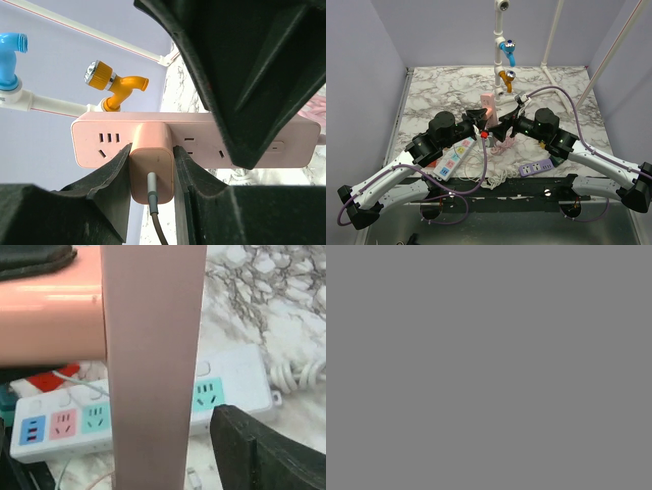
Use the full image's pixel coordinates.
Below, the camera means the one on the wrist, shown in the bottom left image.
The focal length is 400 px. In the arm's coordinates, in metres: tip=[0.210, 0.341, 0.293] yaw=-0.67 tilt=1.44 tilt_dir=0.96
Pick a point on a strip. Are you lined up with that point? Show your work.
Strip: pixel (156, 320)
Going straight down, the gripper lands at: (106, 415)
Error right in the image ≈ 0.035 m
Error up in the image ≈ 0.005 m
Image right, in the arm's axes = (cos(yaw), sin(yaw)) = (cos(-0.67), sin(-0.67)) = (0.784, -0.621)
Image up, in the arm's axes = (-sin(yaw), cos(yaw)) = (0.621, 0.784)
Move = error right * image right + error up * image up = 0.035 * (0.784, -0.621) + 0.005 * (0.621, 0.784) = (0.031, -0.018) m
New position = tip + move = (0.210, 0.341) + (0.031, -0.018) = (0.241, 0.323) m
Distance to move = sqrt(0.031^2 + (-0.018)^2) = 0.036 m
Lined up (within 0.02 m)? 0.036 >= 0.02, so no
